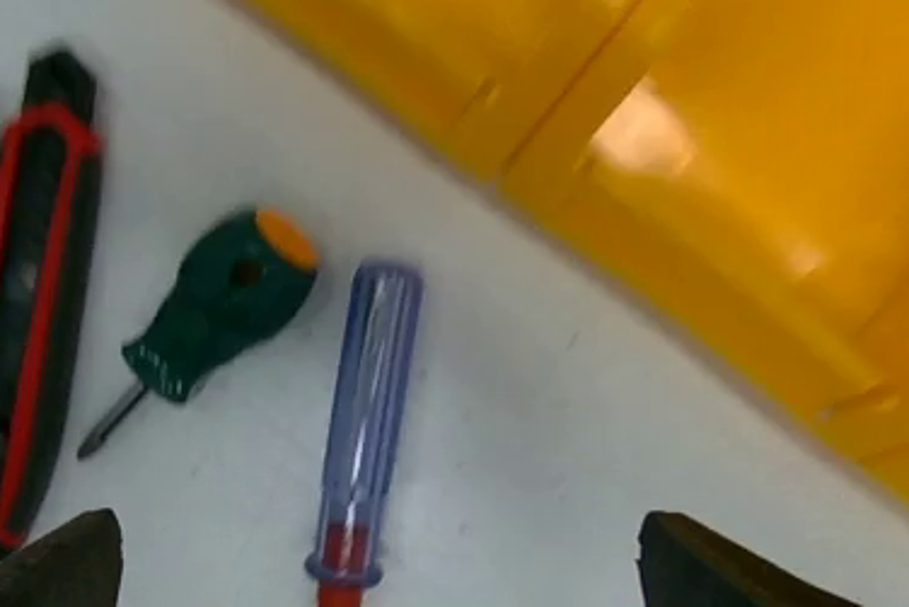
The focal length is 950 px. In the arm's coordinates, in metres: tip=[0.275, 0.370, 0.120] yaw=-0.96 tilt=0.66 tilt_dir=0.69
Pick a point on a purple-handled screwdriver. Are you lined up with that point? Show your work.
Purple-handled screwdriver: pixel (361, 438)
Spot straight below the gripper: (411, 391)
Offset right in the image ≈ -0.014 m
Offset up in the image ≈ -0.013 m
Image right, in the arm's axes = (cos(yaw), sin(yaw)) = (cos(-0.96), sin(-0.96)) = (0.574, -0.819)
Image up, in the arm's axes = (-sin(yaw), cos(yaw)) = (0.819, 0.574)
Move = offset right × image right + offset up × image up = -0.014 × (0.574, -0.819) + (-0.013) × (0.819, 0.574) = (-0.019, 0.004) m
Target = tip + move = (0.275, 0.370) + (-0.019, 0.004) = (0.256, 0.374) m
Distance to move = √((-0.019)² + 0.004²) = 0.019 m
Lined up (within 0.02 m)? 0.019 < 0.02, so yes
